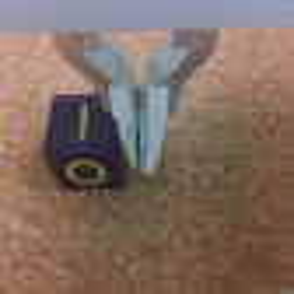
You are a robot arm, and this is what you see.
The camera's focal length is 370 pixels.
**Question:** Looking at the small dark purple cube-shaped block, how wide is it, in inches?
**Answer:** 1.2

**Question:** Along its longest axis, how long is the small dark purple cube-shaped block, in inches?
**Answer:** 1.8

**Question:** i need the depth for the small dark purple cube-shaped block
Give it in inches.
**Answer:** 6.3

